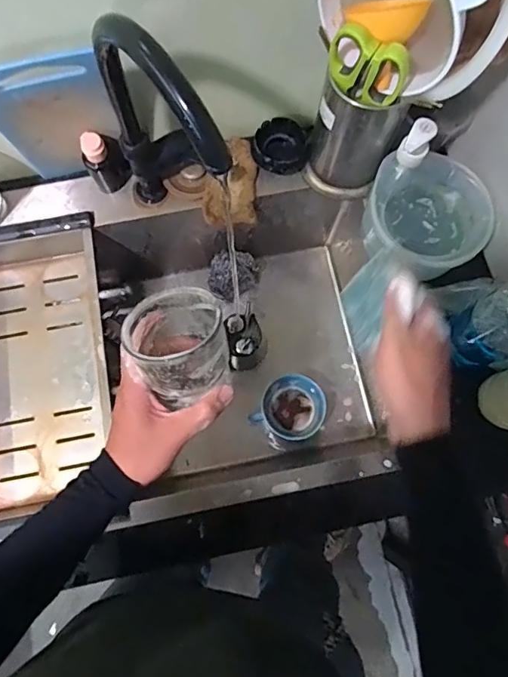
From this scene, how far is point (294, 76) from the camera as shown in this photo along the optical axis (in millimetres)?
587

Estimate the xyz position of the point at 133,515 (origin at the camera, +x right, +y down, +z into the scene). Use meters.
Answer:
(-0.138, 0.202, 0.568)

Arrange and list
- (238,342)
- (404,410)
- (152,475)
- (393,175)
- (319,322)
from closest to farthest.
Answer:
(404,410), (152,475), (393,175), (238,342), (319,322)

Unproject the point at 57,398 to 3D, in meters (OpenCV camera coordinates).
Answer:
(-0.256, 0.079, 0.642)

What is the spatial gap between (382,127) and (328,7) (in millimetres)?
135

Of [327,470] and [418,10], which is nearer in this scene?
[418,10]

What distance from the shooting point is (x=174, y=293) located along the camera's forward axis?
1.484 feet

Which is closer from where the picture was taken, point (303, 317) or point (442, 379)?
point (442, 379)

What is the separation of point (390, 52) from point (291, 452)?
0.567 meters

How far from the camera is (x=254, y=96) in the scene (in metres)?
0.606

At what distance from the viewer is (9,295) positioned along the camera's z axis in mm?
679

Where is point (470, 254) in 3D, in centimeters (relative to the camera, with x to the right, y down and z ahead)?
(24.9, -9.7, 56.9)

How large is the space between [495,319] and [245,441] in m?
0.445

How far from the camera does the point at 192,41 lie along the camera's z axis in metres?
0.509

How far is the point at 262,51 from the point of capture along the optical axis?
0.554 meters

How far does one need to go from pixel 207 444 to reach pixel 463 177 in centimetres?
53.4

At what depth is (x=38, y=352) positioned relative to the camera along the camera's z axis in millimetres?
662

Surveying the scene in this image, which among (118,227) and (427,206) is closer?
(427,206)

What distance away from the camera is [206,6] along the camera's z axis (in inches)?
19.28

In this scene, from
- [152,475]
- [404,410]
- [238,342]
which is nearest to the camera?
[404,410]

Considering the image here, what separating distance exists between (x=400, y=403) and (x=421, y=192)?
0.334m

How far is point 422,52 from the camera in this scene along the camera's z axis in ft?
1.630

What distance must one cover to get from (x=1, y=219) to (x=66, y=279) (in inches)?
4.44
